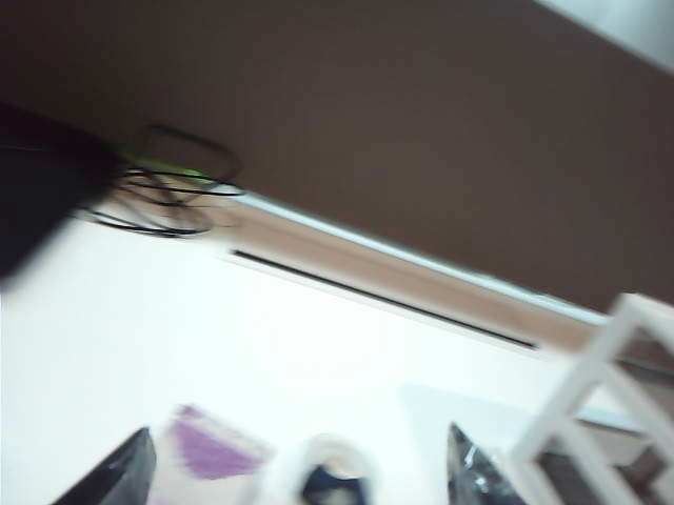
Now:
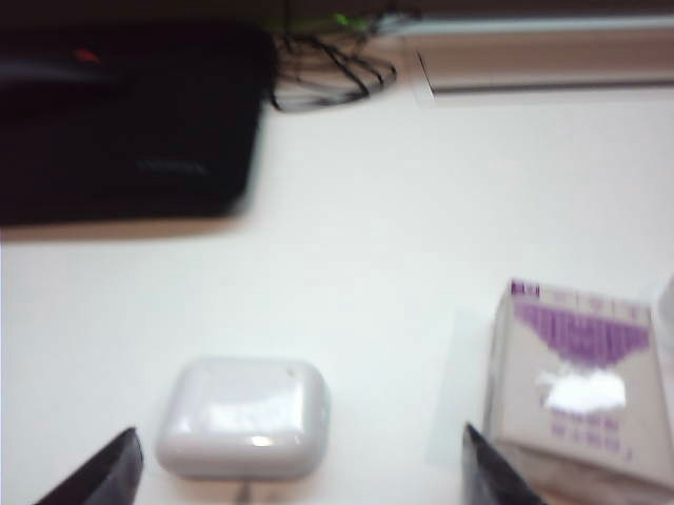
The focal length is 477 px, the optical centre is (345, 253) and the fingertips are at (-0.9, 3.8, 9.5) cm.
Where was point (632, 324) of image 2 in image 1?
[249, 455]
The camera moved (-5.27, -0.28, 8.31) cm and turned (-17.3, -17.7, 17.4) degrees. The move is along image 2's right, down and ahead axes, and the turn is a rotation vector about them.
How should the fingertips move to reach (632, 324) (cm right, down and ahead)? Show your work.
Same point in image 1: (249, 455)
Lens distortion: small
With the camera's turn undone = (249, 455) rotated by (17.3, 17.7, -17.4) degrees = (437, 298)
Parallax in x = 437 - 632 = -195 px
Pixels from centre = 437 - 345 = 92 px
Depth = (focal length * move right - pixels from centre * move ahead) / parallax = (477 * (-5.27) - 92 * 8.31) / (-195) = (-2513.79 - 764.52) / (-195) = -3278.31 / (-195) = 16.8 cm
Right of the camera = (x - centre x) * depth / focal length = (632 - 345) * 16.8 / 477 = 10.1 cm
Down from the camera = (y - centre y) * depth / focal length = (324 - 253) * 16.8 / 477 = 2.5 cm
From the fingertips = (right, down, depth) - fingertips = (10.1, 2.5, 16.8) - (-0.9, 3.8, 9.5) = (11.0, -1.3, 7.3) cm
Between the fingers? no
